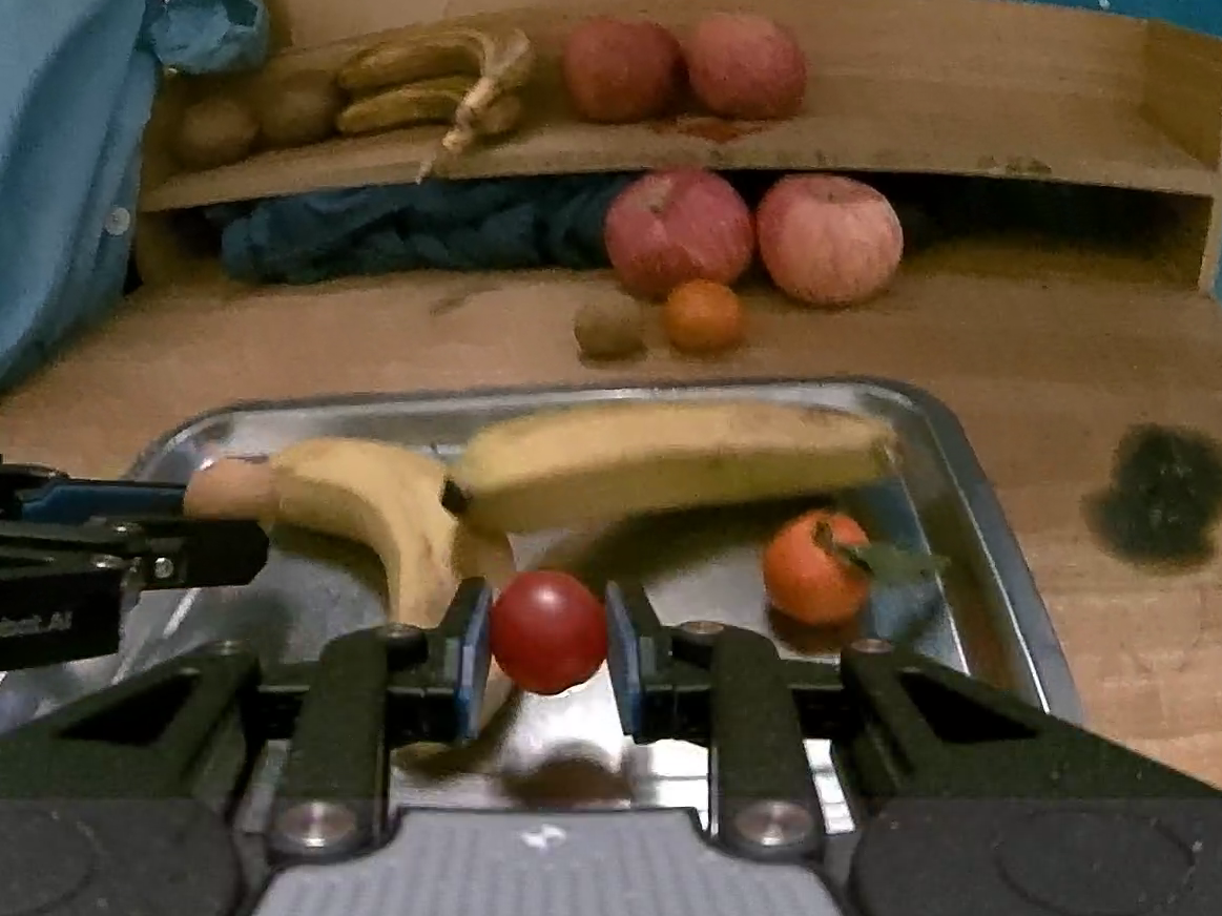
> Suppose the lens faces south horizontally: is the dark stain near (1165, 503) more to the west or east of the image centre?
west
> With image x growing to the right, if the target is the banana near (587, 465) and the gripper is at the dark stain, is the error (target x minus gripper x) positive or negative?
negative
